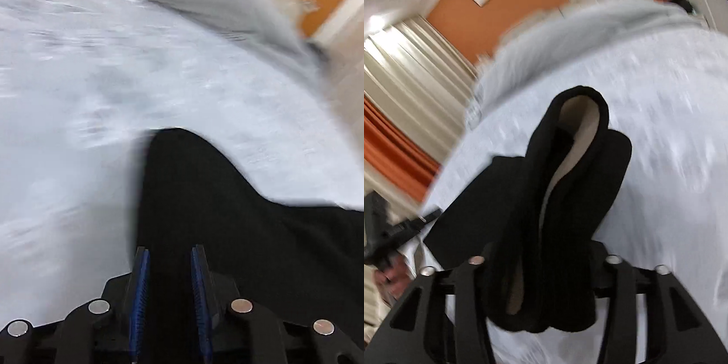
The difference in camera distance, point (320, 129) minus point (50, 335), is 74 centimetres.
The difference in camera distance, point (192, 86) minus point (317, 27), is -144 centimetres.
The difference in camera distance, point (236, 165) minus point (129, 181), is 12 centimetres.
